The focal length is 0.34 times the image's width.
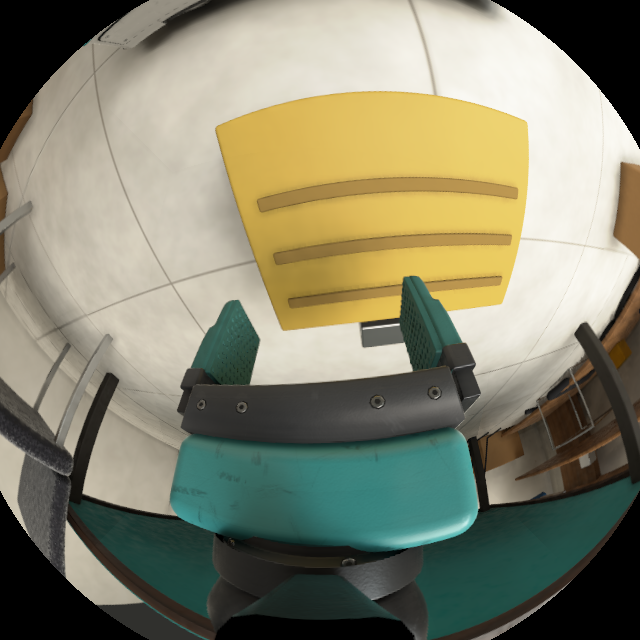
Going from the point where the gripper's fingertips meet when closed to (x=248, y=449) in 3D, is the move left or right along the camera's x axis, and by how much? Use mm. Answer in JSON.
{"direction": "left", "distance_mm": 23}

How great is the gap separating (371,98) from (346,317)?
0.676 ft

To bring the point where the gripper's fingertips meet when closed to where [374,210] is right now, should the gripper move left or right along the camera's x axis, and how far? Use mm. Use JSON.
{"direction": "right", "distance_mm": 42}

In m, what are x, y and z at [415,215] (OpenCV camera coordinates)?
(0.079, -0.087, 0.155)

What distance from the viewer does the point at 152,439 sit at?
1907 millimetres

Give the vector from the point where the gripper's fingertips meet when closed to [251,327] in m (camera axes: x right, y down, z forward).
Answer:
(-0.046, 0.010, 0.005)

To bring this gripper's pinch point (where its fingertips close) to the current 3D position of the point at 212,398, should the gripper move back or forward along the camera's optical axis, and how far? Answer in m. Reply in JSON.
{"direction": "back", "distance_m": 0.062}

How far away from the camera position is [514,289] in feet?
1.16

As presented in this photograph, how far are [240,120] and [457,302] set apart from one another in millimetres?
270

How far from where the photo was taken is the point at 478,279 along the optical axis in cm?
18.5

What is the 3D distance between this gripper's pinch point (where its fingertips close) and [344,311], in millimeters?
97

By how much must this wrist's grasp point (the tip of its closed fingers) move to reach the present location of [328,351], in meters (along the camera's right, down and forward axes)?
(0.018, 0.078, 0.370)

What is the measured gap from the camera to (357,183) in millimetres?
139

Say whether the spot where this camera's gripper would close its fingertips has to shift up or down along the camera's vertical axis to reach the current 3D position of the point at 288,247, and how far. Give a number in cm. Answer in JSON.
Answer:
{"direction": "up", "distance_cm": 5.8}

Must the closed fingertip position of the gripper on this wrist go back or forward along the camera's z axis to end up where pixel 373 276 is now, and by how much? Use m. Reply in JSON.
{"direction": "forward", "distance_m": 0.065}

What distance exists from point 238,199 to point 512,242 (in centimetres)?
26.8

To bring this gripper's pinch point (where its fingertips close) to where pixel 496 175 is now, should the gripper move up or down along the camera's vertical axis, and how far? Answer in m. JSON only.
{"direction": "up", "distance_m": 0.122}

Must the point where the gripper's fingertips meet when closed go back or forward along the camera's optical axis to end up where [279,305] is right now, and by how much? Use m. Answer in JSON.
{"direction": "forward", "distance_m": 0.091}

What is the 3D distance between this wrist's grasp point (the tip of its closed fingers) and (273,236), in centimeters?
8.9

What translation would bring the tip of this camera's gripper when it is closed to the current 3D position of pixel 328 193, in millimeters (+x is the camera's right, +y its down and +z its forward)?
(5, -90, 14)
